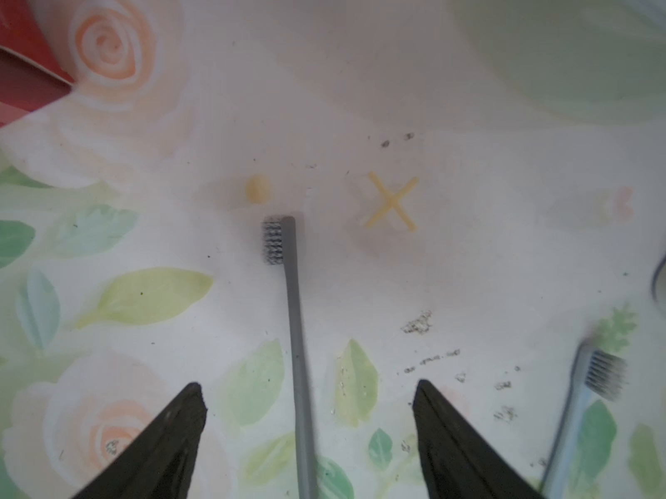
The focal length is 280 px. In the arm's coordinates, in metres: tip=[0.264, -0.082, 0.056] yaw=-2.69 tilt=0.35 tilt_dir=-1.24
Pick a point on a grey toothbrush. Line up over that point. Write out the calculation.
Grey toothbrush: at (295, 329)
Going straight down, the gripper lands at: (307, 338)
Gap right in the picture ≈ -0.005 m
Gap up in the picture ≈ 0.005 m
Picture right, in the arm's axes = (cos(yaw), sin(yaw)) = (cos(-2.69), sin(-2.69)) = (-0.900, -0.436)
Picture up, in the arm's axes = (-sin(yaw), cos(yaw)) = (0.436, -0.900)
Move = gap right × picture right + gap up × picture up = -0.005 × (-0.900, -0.436) + 0.005 × (0.436, -0.900) = (0.007, -0.002) m
Goal = tip + move = (0.264, -0.082) + (0.007, -0.002) = (0.271, -0.084) m
Length of the move = √(0.007² + (-0.002)²) = 0.007 m
Lined up already (within 0.02 m)? 0.007 < 0.02, so yes
